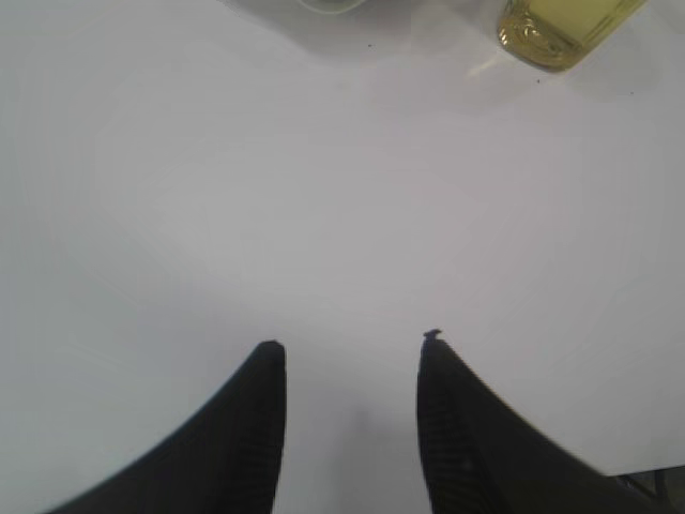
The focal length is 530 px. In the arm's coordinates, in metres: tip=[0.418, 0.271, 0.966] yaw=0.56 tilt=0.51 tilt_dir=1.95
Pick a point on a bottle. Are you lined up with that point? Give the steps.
Bottle: at (550, 32)
Spot straight below the gripper: (315, 335)
Offset right in the image ≈ 0.144 m
Offset up in the image ≈ 0.190 m
Image right, in the arm's axes = (cos(yaw), sin(yaw)) = (cos(0.56), sin(0.56)) = (0.847, 0.531)
Image up, in the arm's axes = (-sin(yaw), cos(yaw)) = (-0.531, 0.847)
Move = offset right × image right + offset up × image up = 0.144 × (0.847, 0.531) + 0.190 × (-0.531, 0.847) = (0.021, 0.237) m
Goal = tip + move = (0.418, 0.271) + (0.021, 0.237) = (0.439, 0.508) m
Length of the move = √(0.021² + 0.237²) = 0.238 m
Lined up (within 0.02 m)? 0.238 ≥ 0.02, so no
